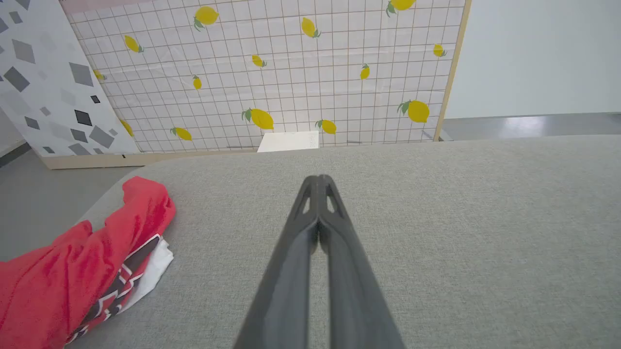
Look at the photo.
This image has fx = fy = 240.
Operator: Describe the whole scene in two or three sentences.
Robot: A dark gripper with closed fingers points out over a wide grey surface. A crumpled red cloth with black and white parts lies on the left, and a small white flat item sits near the far edge. Behind the surface are a panel with a grid and yellow lemons, a white panel with grey diamond shapes, and a plain pale area on the right.
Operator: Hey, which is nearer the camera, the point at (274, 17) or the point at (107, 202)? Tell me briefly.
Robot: Should be the point at (107, 202).
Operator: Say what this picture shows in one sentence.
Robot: A gripper is poised over a grey surface with a crumpled red cloth on the left and a lemon-patterned panel at the back.
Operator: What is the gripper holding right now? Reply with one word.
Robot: Nothing
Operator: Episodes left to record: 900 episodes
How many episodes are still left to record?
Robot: 900 episodes
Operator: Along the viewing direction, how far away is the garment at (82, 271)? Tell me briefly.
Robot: About 6.9 inches.
